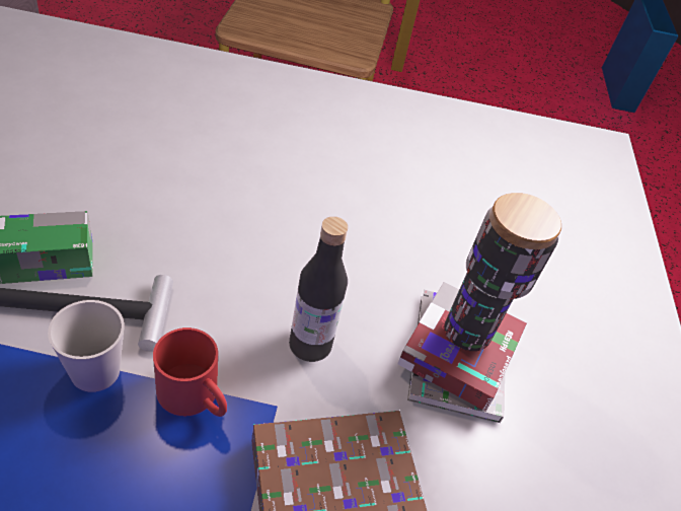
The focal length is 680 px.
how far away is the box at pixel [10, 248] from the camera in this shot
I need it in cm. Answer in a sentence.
In camera coordinates, the box at pixel [10, 248] has a depth of 88.7 centimetres.

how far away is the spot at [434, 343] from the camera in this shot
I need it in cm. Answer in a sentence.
In camera coordinates, the spot at [434, 343] has a depth of 90.2 centimetres.

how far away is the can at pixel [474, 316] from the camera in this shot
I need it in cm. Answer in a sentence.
In camera coordinates, the can at pixel [474, 316] has a depth of 84.9 centimetres.

